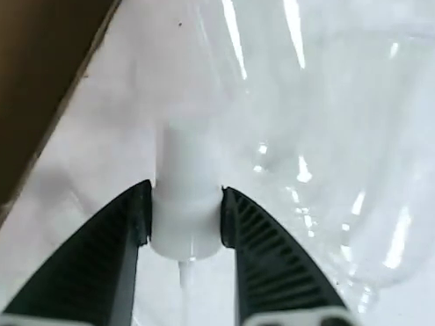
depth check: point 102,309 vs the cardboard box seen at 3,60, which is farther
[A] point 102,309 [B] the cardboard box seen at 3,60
B
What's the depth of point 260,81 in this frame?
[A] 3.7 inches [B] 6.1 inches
B
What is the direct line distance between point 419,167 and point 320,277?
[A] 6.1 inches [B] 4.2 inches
B
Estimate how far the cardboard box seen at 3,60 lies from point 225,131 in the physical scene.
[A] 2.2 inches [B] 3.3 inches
B
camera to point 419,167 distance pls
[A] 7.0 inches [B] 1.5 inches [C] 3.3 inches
A
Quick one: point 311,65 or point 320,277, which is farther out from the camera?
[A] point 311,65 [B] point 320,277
A
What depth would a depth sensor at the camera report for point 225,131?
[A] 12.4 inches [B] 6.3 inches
B
